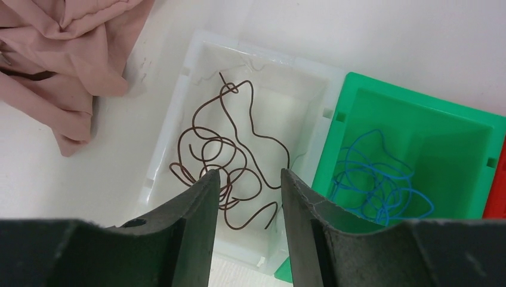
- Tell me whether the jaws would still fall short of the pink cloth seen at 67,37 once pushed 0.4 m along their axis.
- No.
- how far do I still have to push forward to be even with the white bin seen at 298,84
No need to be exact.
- About 0.10 m.
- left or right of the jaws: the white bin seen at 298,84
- Right.
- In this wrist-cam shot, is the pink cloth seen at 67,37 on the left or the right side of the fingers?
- Left.
